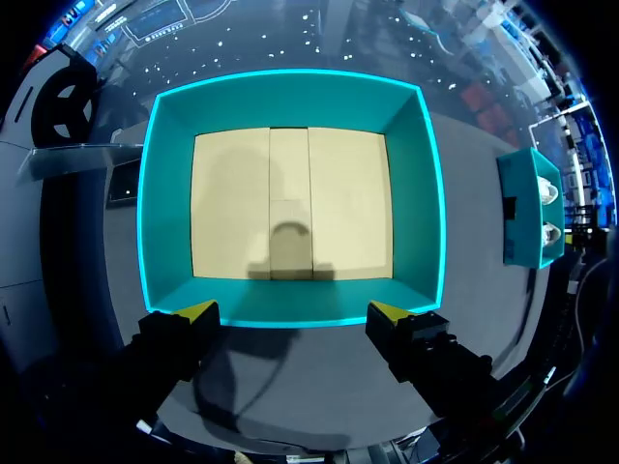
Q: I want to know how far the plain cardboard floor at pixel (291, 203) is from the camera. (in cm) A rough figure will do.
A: 33 cm, roughly.
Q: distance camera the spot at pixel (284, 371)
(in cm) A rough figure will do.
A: 34 cm from the camera.
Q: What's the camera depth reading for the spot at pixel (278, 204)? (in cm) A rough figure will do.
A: The camera is 33 cm from the spot at pixel (278, 204).
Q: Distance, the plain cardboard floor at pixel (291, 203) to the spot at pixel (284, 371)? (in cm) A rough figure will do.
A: ~33 cm
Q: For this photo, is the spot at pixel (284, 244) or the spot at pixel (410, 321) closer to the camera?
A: It's the spot at pixel (410, 321).
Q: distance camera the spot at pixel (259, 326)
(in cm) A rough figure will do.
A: The depth is 20 cm.
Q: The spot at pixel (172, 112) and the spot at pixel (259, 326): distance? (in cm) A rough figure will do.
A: Around 32 cm.
